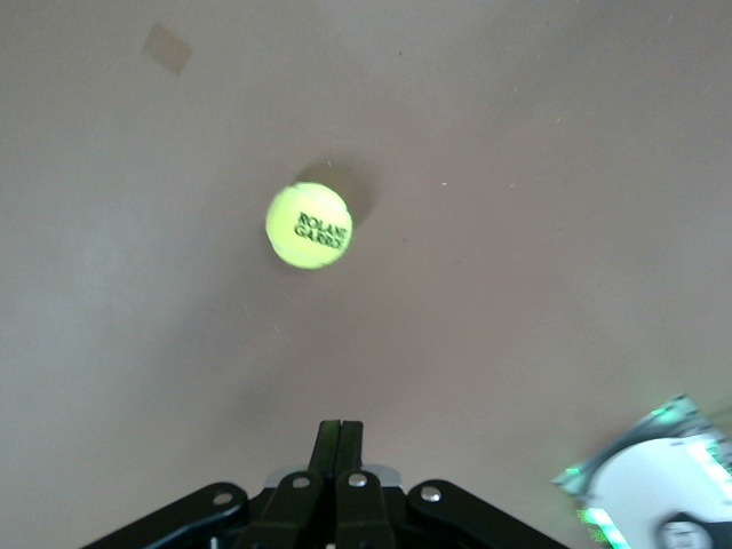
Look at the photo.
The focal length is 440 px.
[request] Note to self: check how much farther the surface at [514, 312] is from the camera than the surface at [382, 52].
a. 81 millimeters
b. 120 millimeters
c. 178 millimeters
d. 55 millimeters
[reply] b
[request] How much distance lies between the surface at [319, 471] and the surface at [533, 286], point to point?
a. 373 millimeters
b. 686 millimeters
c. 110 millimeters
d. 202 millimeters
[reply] a
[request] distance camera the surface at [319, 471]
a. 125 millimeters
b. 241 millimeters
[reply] a
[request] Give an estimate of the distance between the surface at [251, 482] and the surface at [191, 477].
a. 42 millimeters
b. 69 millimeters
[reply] b
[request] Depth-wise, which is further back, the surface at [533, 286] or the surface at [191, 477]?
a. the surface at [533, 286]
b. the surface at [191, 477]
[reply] b
